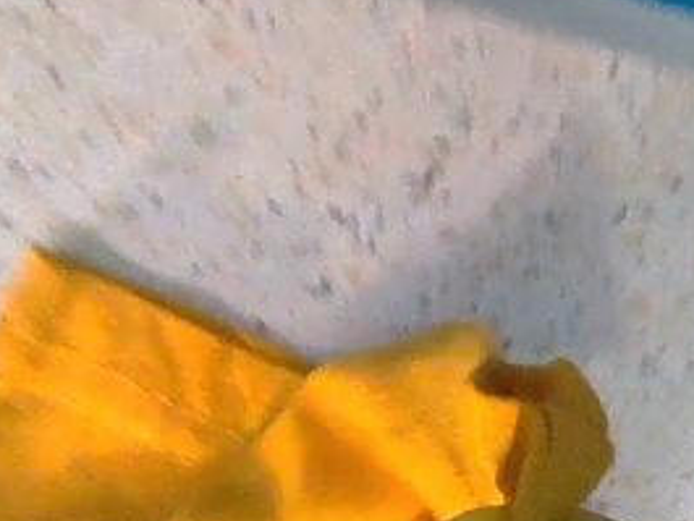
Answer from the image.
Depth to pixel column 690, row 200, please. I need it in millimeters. The depth is 185 mm.
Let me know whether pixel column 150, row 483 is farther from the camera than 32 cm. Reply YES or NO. NO
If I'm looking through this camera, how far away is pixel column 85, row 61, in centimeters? Somewhere near 19 cm.
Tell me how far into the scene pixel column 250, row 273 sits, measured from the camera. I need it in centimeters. Approximately 18 cm.
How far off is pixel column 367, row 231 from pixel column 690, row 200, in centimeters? Looks like 6 cm.
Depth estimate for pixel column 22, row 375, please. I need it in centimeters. Looks like 18 cm.
